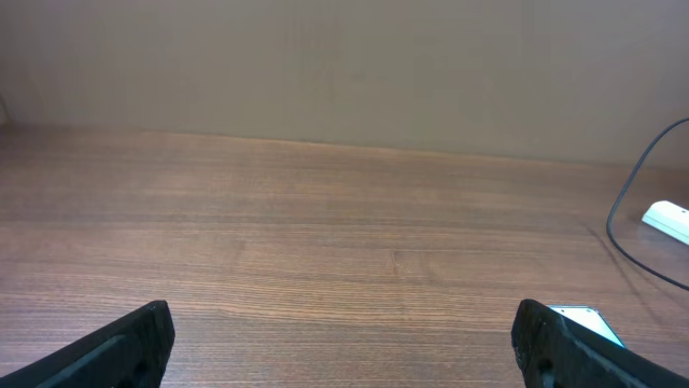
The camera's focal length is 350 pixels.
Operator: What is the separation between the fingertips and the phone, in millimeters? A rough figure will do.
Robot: 338mm
